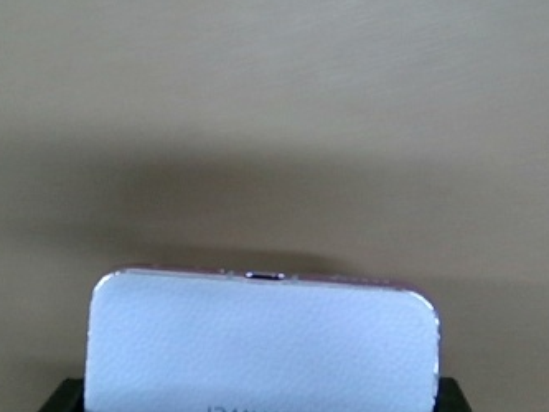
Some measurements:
Measured from the camera, the surface at x=276, y=340 is 13.2 centimeters away.
For the surface at x=295, y=73 versus the surface at x=183, y=330, closer to the camera is the surface at x=183, y=330.
In camera coordinates, the surface at x=442, y=43 has a depth of 18.2 centimeters.
The surface at x=35, y=401 and the surface at x=68, y=333 are 2.4 centimeters apart.
The surface at x=35, y=401 has a depth from the camera of 20.0 centimeters.
The distance separating the surface at x=276, y=340 and the surface at x=183, y=330 is roughly 1.9 centimeters.
